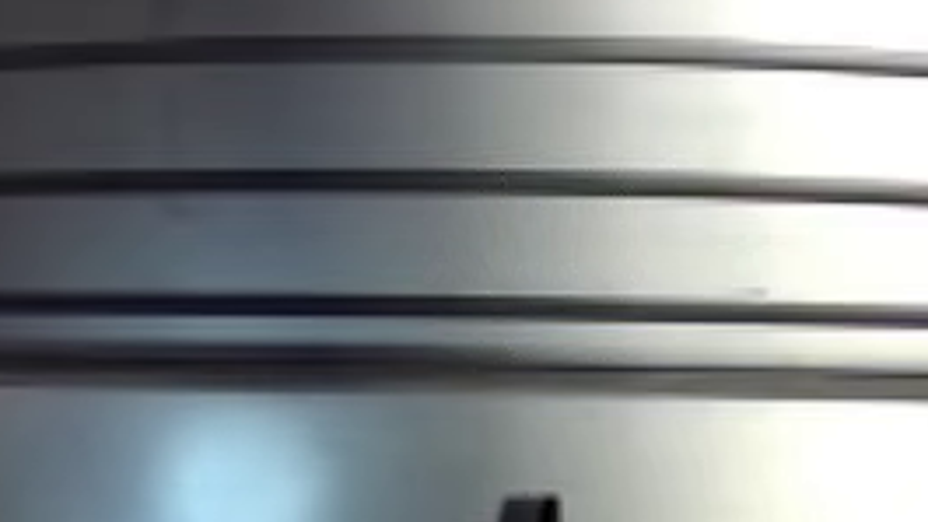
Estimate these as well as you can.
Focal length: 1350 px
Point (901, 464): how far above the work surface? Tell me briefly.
Its height is 0.0 centimeters.

